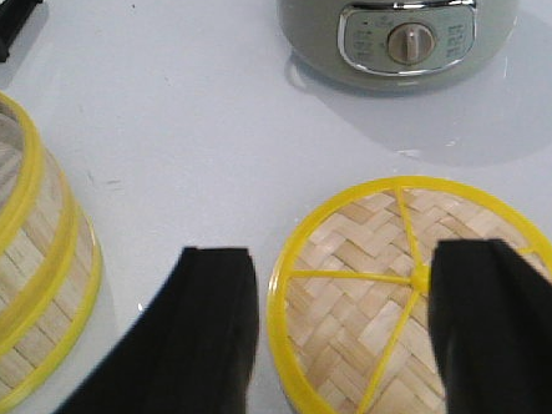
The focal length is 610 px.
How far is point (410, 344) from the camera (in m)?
0.401
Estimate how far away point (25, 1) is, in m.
0.720
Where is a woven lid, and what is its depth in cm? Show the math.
Position in the image: (349, 282)
Edge pixels: (296, 407), (498, 199)
Span in pixels = sqrt((498 - 296)^2 + (407 - 199)^2) = 290 px
True span: about 22.1 cm
Depth = focal length * true span / span in pixels = 610 * 22.1 / 290 = 46.5 cm
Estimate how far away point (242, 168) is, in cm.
55.5
